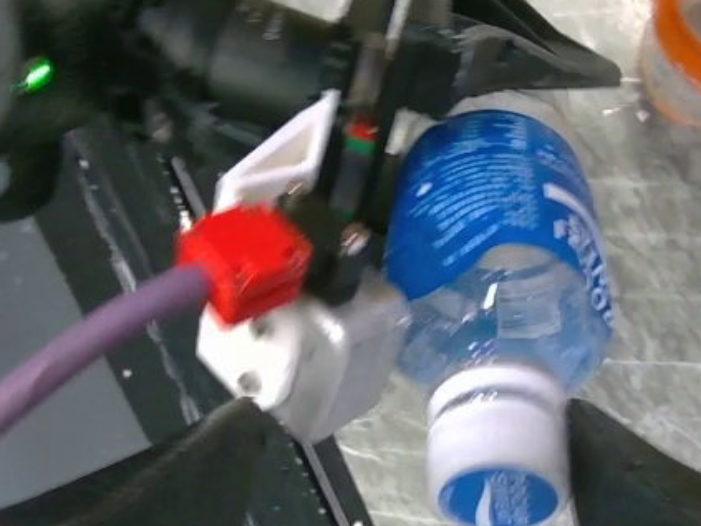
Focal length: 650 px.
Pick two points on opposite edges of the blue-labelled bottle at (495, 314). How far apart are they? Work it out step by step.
Real size ≈ 5.2 cm
Edge pixels: (411, 326), (609, 298)
Apparent size = √((609 - 411)² + (326 - 298)²) = 200 px
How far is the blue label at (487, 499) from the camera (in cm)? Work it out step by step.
Real size ≈ 2.4 cm
Edge pixels: (439, 499), (557, 499)
Apparent size = 557 - 439 = 118 px
Distance = focal length · real size / apparent size = 650 · 2.4 / 118 = 13.2 cm
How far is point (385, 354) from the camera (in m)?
0.157
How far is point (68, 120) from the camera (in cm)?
16.5
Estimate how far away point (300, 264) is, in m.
0.126
